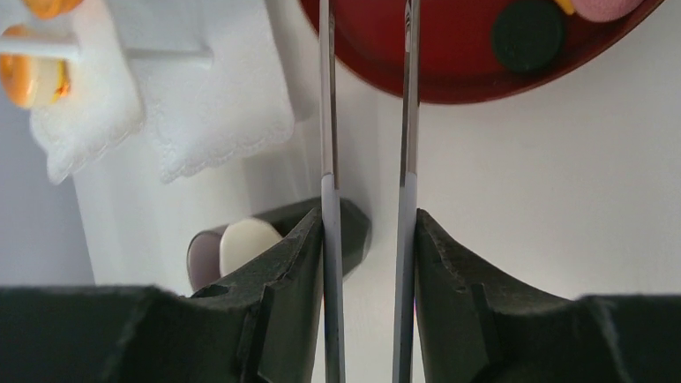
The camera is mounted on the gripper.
[request] If the gripper moved sideways into the orange doughnut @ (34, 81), which side of the gripper, left or right, would trail behind the contact, as the camera sees it?
[reply] Right
[request] If a tool sits on the right side of the orange doughnut in the camera's view and pushes it sideways, will the orange doughnut move away from the gripper?
[reply] Yes
